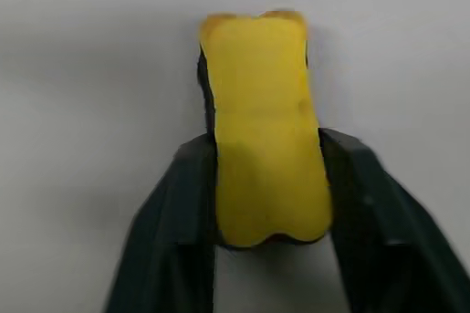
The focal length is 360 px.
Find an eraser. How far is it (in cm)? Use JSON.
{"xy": [264, 123], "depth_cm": 9.3}
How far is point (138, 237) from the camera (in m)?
0.063
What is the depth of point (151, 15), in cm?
13.2
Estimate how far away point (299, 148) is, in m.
0.091
